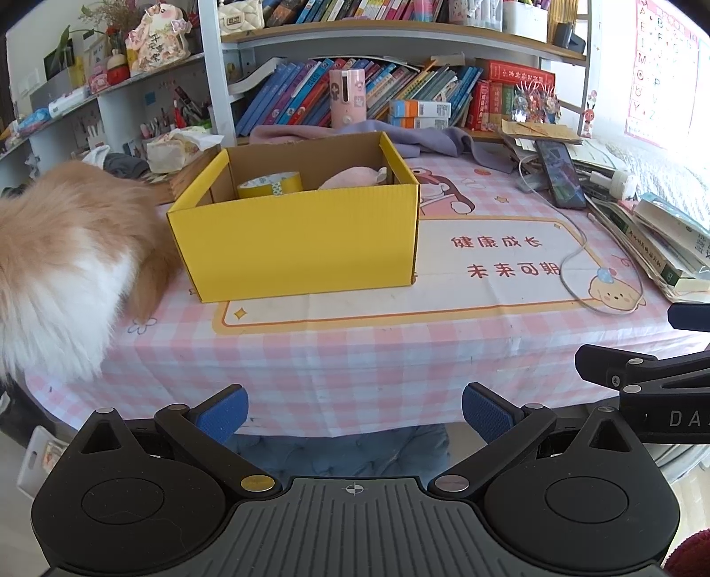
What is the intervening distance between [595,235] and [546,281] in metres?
0.210

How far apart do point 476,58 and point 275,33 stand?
55.6cm

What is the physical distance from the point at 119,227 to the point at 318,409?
0.311 m

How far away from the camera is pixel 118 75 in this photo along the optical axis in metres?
0.561

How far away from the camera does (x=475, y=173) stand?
62.2 cm

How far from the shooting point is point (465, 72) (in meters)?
0.676

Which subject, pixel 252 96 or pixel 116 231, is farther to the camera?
pixel 252 96

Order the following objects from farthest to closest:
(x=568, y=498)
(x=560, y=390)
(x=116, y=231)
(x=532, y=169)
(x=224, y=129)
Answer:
(x=224, y=129) → (x=532, y=169) → (x=560, y=390) → (x=116, y=231) → (x=568, y=498)

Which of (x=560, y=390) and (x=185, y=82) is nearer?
(x=560, y=390)

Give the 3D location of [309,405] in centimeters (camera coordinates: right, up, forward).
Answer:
(-5.4, -11.3, 36.5)

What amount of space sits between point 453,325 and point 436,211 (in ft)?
0.799

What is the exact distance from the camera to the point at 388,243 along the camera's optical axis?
0.317m

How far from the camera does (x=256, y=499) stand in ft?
0.181

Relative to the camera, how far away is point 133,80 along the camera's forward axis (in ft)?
1.927

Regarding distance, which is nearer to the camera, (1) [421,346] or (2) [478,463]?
(2) [478,463]

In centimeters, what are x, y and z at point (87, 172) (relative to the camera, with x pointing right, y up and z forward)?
(-34.5, 17.2, 29.2)

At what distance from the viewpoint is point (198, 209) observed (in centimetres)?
27.2

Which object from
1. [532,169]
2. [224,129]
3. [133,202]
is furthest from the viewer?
[224,129]

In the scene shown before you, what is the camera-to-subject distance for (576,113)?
65.8 cm

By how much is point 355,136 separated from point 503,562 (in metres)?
0.488

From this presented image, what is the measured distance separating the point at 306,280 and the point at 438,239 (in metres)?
0.194

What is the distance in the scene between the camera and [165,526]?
43 mm

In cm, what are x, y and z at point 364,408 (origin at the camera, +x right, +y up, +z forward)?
(0.9, -11.8, 37.1)
